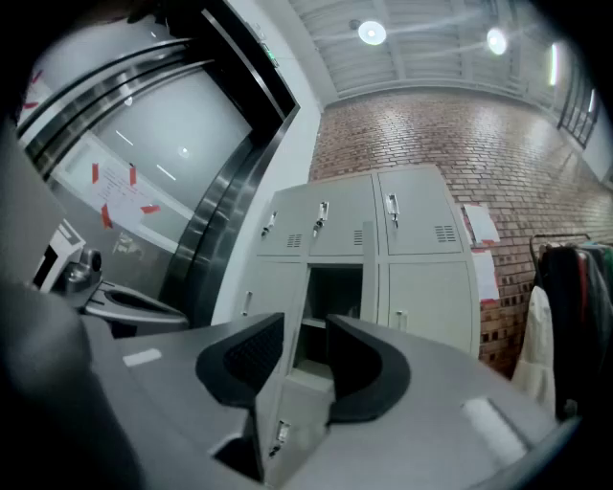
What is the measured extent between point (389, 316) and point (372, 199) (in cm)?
44.1

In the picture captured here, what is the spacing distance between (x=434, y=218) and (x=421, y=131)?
162.8cm

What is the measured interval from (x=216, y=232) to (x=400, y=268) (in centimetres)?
75.6

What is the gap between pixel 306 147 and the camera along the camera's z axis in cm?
146.1

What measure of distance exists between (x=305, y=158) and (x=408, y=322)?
1.57 metres

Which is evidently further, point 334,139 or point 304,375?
point 334,139

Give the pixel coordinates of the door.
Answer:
(373, 293)

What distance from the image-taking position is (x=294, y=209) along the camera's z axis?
0.72m

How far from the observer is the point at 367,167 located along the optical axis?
1185 millimetres

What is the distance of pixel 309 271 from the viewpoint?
540mm

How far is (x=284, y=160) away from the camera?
3.447 ft

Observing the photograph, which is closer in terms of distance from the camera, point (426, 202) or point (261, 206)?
point (426, 202)

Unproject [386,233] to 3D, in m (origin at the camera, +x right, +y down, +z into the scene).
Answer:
(0.278, -0.034, 0.470)

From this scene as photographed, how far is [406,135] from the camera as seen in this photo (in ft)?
3.90

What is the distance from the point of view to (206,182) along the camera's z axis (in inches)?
26.68

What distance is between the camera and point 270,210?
79.7cm

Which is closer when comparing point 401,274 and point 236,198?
point 401,274

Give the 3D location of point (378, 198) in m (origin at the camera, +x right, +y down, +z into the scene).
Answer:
(0.293, -0.185, 0.544)
